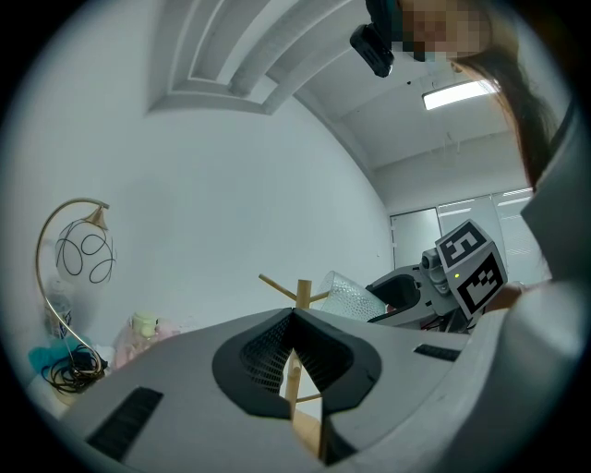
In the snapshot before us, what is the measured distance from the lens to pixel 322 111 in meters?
1.517

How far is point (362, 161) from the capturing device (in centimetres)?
236.2

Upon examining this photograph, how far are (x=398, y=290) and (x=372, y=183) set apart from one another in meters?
2.981

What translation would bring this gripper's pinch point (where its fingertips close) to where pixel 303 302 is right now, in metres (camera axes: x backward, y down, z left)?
(-0.057, 0.030, -0.001)

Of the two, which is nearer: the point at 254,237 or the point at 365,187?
the point at 254,237

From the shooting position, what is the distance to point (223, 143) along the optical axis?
0.499 m

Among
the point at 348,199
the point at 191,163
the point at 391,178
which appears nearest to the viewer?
the point at 191,163

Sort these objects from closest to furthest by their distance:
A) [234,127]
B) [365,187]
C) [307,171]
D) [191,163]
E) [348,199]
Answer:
[191,163] < [234,127] < [307,171] < [348,199] < [365,187]

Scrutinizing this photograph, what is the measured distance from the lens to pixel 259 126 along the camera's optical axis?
0.635m

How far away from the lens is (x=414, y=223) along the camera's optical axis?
2.121 m

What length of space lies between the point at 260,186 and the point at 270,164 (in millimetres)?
148

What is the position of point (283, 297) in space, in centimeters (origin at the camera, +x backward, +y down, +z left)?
(-60.9, 28.2, 5.5)

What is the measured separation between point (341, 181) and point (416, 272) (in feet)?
3.852

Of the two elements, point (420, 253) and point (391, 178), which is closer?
point (420, 253)

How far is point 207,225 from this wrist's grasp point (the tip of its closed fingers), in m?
0.461

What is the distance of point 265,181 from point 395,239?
2.647m

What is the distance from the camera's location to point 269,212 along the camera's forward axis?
0.618 meters

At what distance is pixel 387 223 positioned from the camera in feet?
7.681

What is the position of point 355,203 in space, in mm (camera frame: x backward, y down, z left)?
(-1325, -333, -595)

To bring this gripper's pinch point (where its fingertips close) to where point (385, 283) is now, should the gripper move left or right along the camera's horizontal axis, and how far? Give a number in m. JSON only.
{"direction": "right", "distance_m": 0.141}

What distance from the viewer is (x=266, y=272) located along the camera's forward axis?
568 mm

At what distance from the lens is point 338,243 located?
99.0cm

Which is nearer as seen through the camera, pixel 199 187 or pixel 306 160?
pixel 199 187

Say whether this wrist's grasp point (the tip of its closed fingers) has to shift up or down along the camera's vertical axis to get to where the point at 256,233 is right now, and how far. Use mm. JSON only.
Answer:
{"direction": "up", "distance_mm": 67}

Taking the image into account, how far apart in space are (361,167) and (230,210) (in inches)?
101.54

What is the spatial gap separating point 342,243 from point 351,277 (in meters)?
0.304

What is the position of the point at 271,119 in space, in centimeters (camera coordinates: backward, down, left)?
(-70.7, -72.4, 14.8)
